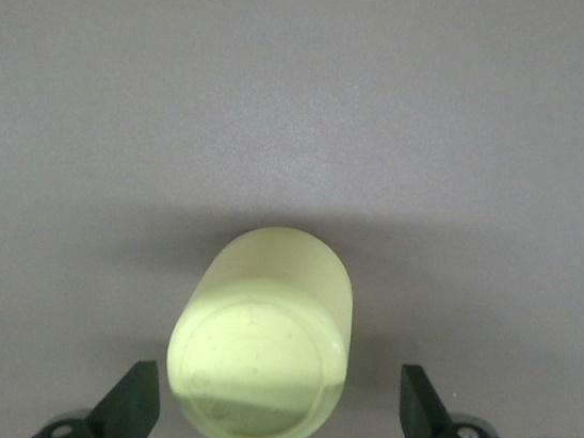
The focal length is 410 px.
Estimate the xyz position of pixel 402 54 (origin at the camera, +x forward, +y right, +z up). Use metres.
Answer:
(0.199, 0.054, 0.080)

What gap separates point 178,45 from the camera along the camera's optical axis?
203 mm

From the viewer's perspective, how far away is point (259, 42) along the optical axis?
0.661ft

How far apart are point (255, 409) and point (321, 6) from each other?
179 millimetres

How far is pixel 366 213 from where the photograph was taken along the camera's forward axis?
0.667 ft

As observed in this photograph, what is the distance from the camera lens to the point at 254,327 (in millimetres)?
123

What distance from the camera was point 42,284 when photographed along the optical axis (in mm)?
212

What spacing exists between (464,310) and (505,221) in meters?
0.05

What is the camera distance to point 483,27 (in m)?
0.20

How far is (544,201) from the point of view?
0.20 m

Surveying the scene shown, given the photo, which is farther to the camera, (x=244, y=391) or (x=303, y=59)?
(x=303, y=59)

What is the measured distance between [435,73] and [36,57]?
7.67 inches

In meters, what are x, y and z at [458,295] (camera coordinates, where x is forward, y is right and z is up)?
(0.203, 0.084, -0.039)

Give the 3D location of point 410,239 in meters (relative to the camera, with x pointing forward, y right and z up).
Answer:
(0.203, 0.059, -0.010)

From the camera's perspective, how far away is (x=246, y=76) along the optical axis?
20.3 cm

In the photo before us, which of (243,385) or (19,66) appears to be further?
(19,66)

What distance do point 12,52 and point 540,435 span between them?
12.93 inches

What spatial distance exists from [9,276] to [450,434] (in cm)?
21.5

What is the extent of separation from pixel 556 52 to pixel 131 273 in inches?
9.33

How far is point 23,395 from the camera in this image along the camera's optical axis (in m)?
0.21

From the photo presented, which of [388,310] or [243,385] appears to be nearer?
[243,385]
